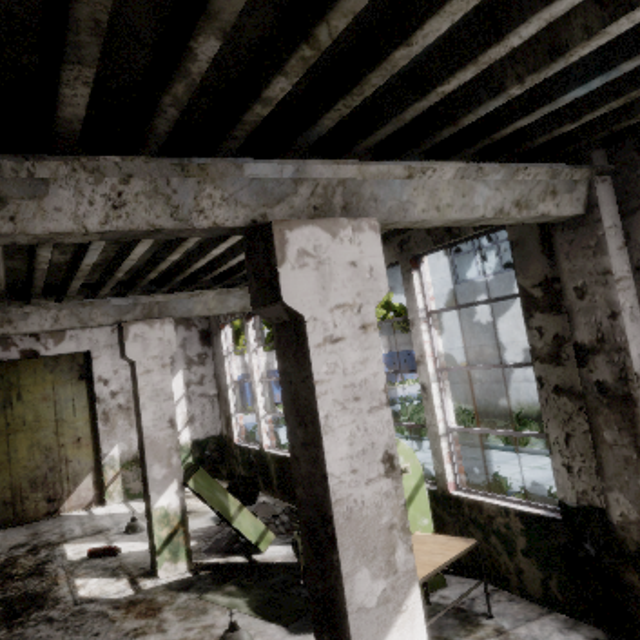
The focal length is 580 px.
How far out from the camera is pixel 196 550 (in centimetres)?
1005

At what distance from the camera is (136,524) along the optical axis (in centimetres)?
1161

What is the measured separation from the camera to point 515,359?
1988cm

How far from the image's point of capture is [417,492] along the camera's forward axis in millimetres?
7537

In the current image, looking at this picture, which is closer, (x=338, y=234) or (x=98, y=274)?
(x=338, y=234)

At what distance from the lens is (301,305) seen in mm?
3778

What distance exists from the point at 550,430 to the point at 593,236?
2.13 m

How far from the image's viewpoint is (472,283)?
2118 centimetres

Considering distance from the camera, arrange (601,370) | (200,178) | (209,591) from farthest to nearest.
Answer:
(209,591)
(601,370)
(200,178)

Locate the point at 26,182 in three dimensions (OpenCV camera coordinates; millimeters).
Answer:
(-1647, -775, 3079)

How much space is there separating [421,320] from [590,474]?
2.80m

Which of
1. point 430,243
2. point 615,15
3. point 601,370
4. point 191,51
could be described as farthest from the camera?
point 430,243

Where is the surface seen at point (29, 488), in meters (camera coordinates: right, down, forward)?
(-7.08, 4.06, 13.82)

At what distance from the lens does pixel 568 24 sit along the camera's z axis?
319cm

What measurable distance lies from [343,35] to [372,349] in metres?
1.98

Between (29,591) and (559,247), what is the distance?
8.99 m

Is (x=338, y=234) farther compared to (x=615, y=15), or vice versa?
(x=338, y=234)

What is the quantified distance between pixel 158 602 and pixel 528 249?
259 inches

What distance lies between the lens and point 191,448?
15505 millimetres

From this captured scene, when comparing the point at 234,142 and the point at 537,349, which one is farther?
the point at 537,349

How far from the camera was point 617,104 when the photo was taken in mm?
4259

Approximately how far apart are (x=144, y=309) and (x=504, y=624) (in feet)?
21.2

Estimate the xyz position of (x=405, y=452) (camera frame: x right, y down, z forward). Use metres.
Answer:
(1.04, 1.64, 7.52)
